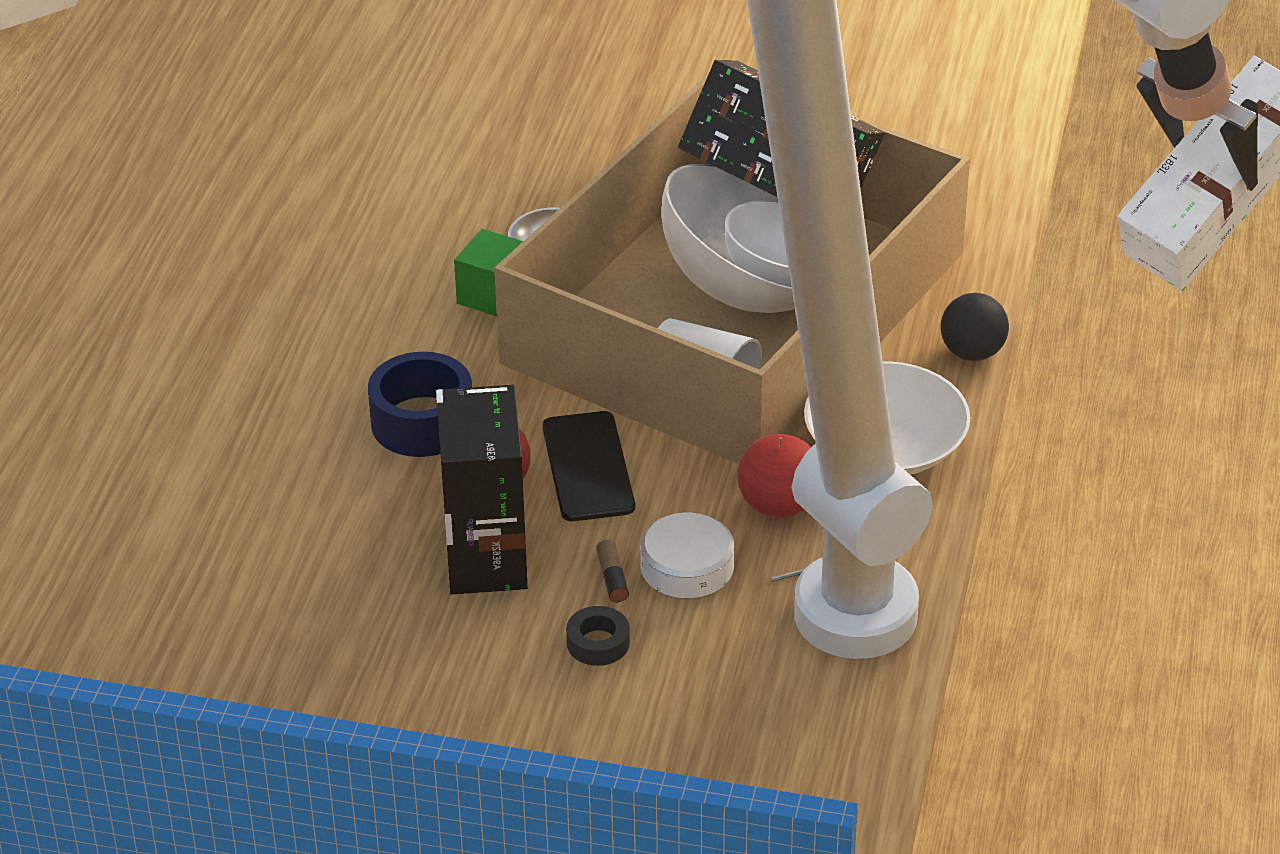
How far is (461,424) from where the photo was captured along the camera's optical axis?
2695 millimetres

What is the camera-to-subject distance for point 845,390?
8.200 ft

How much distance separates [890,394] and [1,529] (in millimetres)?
849

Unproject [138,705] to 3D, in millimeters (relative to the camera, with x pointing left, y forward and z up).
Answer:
(318, 1939, -177)

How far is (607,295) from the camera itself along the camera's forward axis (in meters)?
3.084

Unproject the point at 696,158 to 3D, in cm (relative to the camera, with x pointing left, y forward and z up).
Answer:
(-5.9, 320.7, 28.2)

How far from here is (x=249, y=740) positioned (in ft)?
6.333

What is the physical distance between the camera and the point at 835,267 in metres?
2.399

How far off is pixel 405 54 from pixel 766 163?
22.51 inches

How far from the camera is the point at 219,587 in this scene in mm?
2774

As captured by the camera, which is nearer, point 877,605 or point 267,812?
point 267,812

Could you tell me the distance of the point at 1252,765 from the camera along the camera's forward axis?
3.796 metres

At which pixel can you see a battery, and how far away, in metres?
[612, 571], 2.759 metres

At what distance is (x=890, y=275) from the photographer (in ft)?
9.802

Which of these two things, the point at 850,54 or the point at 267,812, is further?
the point at 850,54

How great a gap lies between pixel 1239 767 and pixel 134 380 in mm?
1546

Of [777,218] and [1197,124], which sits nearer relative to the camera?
[1197,124]

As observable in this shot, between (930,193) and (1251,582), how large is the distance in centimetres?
123.3
